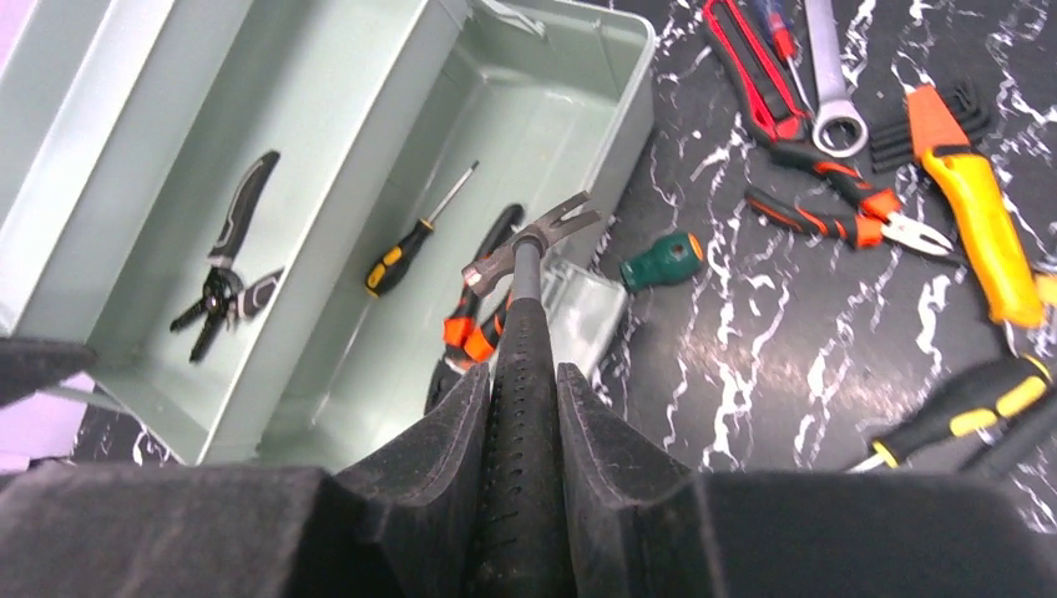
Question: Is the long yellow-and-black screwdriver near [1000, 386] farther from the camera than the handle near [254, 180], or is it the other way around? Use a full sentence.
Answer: Comparing how far the long yellow-and-black screwdriver near [1000, 386] and the handle near [254, 180] are from the camera, the farther is the handle.

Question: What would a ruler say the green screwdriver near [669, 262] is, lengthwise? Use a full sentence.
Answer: The maximum extent of the green screwdriver near [669, 262] is roughly 63mm.

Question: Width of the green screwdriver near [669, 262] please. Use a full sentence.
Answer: The green screwdriver near [669, 262] has a width of 32mm.

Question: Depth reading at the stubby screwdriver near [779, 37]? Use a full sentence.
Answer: The depth at the stubby screwdriver near [779, 37] is 415mm.

